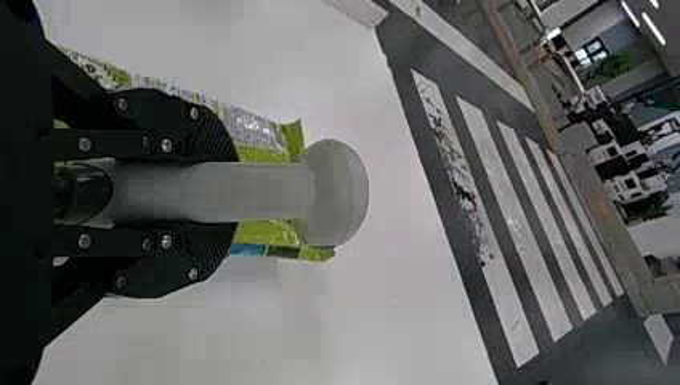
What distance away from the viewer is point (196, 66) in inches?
14.87

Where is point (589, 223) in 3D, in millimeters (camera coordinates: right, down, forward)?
(3683, 495, 5218)

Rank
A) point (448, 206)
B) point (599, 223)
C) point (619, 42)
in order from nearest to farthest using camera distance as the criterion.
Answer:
point (448, 206)
point (599, 223)
point (619, 42)

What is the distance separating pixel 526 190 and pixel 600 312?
153.4 cm

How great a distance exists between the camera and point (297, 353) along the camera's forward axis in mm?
314

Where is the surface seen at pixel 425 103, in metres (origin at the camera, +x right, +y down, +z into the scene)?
(0.638, -0.696, 2.765)

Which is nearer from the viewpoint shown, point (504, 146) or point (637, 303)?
point (504, 146)

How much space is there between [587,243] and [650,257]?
12.486ft

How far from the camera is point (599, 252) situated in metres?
4.844

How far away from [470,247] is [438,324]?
6.402 feet

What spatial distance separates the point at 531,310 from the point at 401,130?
2.482 meters

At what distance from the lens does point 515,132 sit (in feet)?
14.396

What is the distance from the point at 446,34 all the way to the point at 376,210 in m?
4.261

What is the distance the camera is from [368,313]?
393 mm

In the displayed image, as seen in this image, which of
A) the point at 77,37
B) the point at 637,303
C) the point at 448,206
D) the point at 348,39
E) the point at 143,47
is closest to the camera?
the point at 77,37

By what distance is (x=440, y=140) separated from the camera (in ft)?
8.737

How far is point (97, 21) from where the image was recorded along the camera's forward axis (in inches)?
12.61

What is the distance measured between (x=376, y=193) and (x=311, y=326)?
221 millimetres

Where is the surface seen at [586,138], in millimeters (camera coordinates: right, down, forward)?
(4032, -876, 5788)

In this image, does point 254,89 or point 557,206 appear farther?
point 557,206

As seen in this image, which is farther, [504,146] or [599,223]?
[599,223]

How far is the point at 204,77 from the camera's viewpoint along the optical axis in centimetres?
37.8

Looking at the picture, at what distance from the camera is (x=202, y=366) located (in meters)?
0.257
